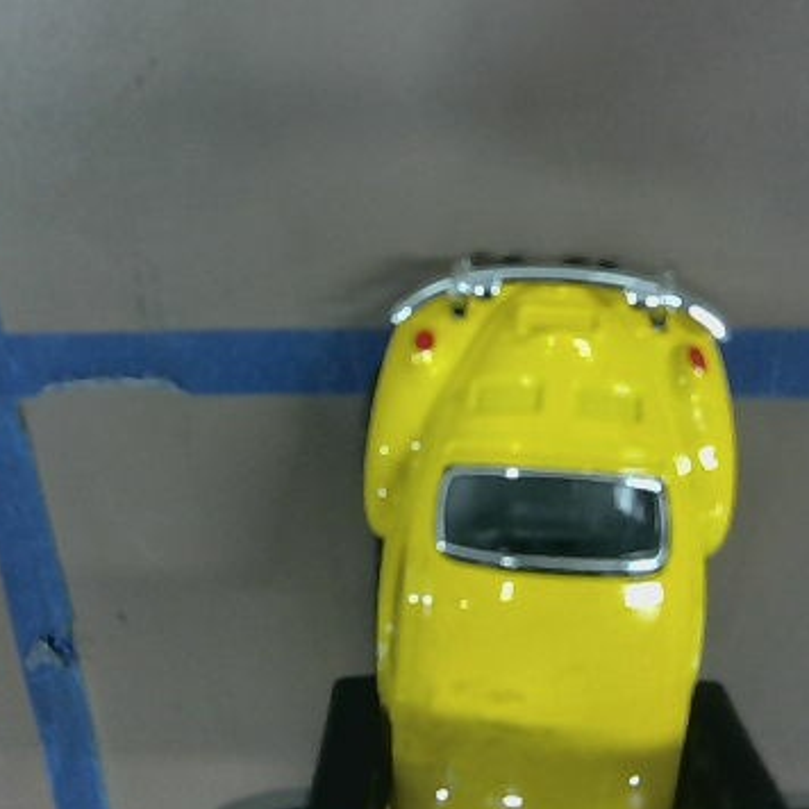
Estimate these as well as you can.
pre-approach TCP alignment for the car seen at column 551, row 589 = right: 0.1 centimeters, up: 3.4 centimeters
